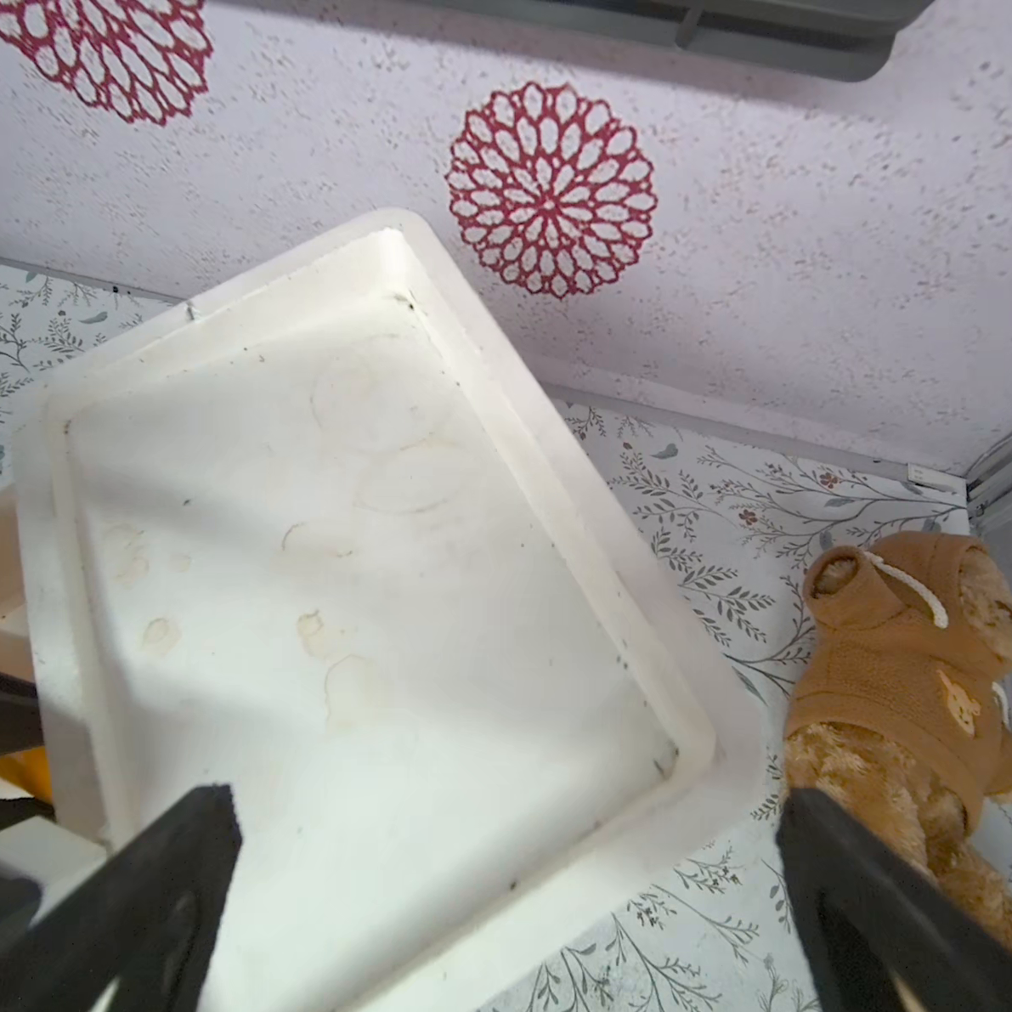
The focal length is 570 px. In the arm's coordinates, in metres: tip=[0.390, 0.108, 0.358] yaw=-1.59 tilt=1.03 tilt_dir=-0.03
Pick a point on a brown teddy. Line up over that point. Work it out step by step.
Brown teddy: pixel (918, 689)
Spot straight below the gripper: (504, 853)
Error right in the picture ≈ 0.261 m
Error up in the picture ≈ 0.093 m
Picture right, in the arm's axes = (cos(yaw), sin(yaw)) = (cos(-1.59), sin(-1.59)) = (-0.019, -1.000)
Picture up, in the arm's axes = (-sin(yaw), cos(yaw)) = (1.000, -0.019)
Move = error right · picture right + error up · picture up = 0.261 · (-0.019, -1.000) + 0.093 · (1.000, -0.019) = (0.088, -0.263) m
Target = tip + move = (0.390, 0.108) + (0.088, -0.263) = (0.478, -0.155) m
Distance to move = √(0.088² + (-0.263)²) = 0.277 m
Already lined up (within 0.02 m)? 0.277 ≥ 0.02, so no
